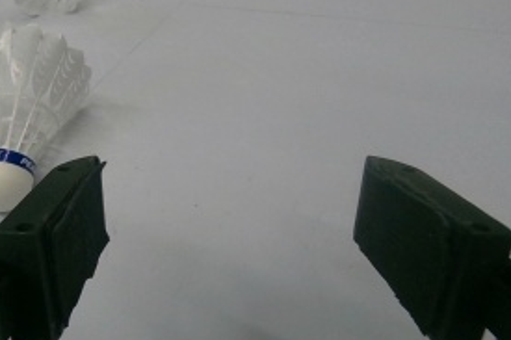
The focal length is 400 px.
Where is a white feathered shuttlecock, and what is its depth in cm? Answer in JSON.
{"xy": [26, 73], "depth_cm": 18.0}
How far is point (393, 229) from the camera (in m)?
0.09
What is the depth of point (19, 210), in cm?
7.5
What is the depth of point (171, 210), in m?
0.17
